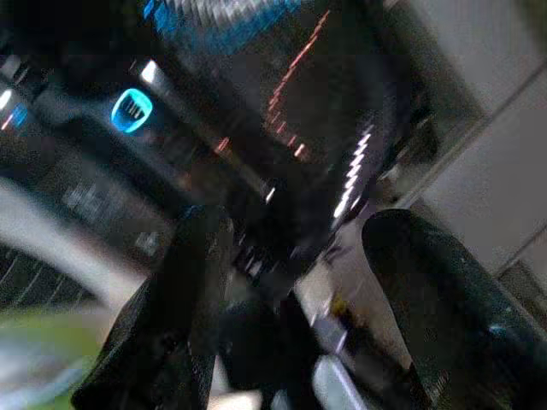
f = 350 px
I'd like to know the distance between the spot at column 274, row 176 and the spot at column 149, row 103. Report lengths in meters. Tell me briefly.

They're about 0.155 meters apart.

distance from camera to the spot at column 35, row 148 in meters? Tell me briefly.

0.355 meters, roughly.

Has the spot at column 274, row 176 got more than 0.2 meters of space between it and the camera?

Yes.

If I'm looking through this camera, how far away is the spot at column 149, row 103 in meters? Tell me briefly.

About 0.358 meters.

The spot at column 155, row 174 — depth in meters? Tell me briefly.

Around 0.386 meters.

